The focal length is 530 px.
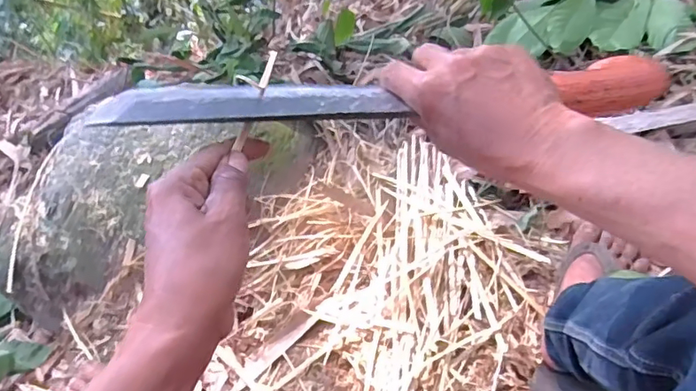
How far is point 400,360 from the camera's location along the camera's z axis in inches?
27.05

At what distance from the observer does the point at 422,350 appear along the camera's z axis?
0.684 m

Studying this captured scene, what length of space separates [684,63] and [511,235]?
49.0 centimetres

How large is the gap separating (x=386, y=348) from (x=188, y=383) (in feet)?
1.553

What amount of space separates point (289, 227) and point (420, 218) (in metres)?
0.201

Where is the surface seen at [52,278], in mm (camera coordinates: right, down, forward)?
(-453, 127, 818)

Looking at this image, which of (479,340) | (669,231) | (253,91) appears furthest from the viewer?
(479,340)

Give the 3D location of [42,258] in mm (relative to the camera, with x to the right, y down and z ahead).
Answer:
(-463, 96, 807)

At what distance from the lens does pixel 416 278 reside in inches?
29.00

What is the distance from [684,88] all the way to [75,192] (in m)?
1.009

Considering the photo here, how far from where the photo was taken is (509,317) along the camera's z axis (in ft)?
2.316

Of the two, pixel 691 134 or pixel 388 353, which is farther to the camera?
pixel 691 134

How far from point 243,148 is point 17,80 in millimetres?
1996

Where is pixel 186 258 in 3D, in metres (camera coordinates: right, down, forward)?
(-0.080, 0.031, 0.264)

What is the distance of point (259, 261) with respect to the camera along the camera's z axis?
82.5 cm

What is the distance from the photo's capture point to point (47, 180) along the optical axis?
2.748 ft

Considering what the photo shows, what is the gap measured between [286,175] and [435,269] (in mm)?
288

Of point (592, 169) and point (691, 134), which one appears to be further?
point (691, 134)

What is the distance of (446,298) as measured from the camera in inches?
28.43

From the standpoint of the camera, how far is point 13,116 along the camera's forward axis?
1.772 meters

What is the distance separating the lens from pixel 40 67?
2.095 m

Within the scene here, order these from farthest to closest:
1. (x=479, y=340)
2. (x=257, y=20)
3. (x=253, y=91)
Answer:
(x=257, y=20) → (x=479, y=340) → (x=253, y=91)
